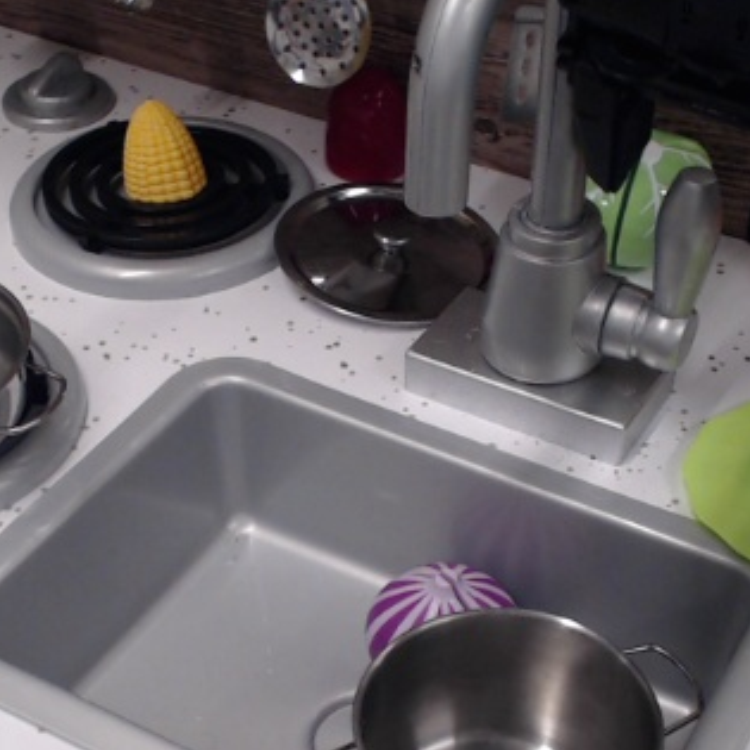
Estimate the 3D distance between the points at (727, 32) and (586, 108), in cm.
5.9
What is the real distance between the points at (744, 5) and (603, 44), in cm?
5.6
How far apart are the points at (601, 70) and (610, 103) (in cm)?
1.1
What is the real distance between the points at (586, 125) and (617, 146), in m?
0.015
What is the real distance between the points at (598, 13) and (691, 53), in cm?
3.2
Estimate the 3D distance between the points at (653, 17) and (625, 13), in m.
0.009
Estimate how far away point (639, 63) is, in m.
0.439
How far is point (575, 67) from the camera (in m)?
0.439
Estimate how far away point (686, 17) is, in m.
0.403
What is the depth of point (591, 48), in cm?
43.9
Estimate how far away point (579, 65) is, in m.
0.438
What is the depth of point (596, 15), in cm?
42.6
